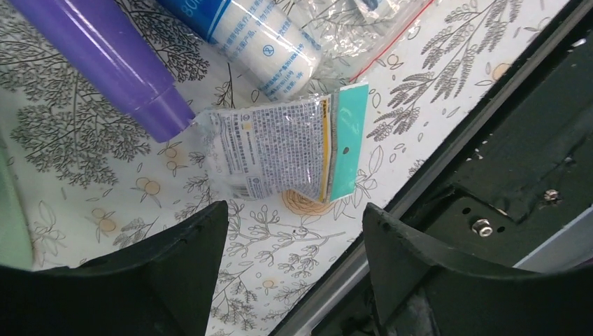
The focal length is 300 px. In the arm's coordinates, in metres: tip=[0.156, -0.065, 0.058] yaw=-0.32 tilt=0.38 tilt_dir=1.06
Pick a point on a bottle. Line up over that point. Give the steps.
Bottle: at (85, 26)
Spot straight below the gripper: (290, 184)
Gap right in the picture ≈ -0.083 m
Gap up in the picture ≈ 0.082 m
Picture right, in the arm's axes = (cos(yaw), sin(yaw)) = (cos(-0.32), sin(-0.32)) = (0.949, -0.315)
Picture up, in the arm's axes = (-sin(yaw), cos(yaw)) = (0.315, 0.949)
Move = gap right * picture right + gap up * picture up = -0.083 * (0.949, -0.315) + 0.082 * (0.315, 0.949) = (-0.053, 0.104) m
Target = tip + move = (0.156, -0.065) + (-0.053, 0.104) = (0.103, 0.039) m
Length of the move = sqrt((-0.053)^2 + 0.104^2) = 0.117 m
Lined up to begin with (within 0.02 m)? 0.117 >= 0.02, so no
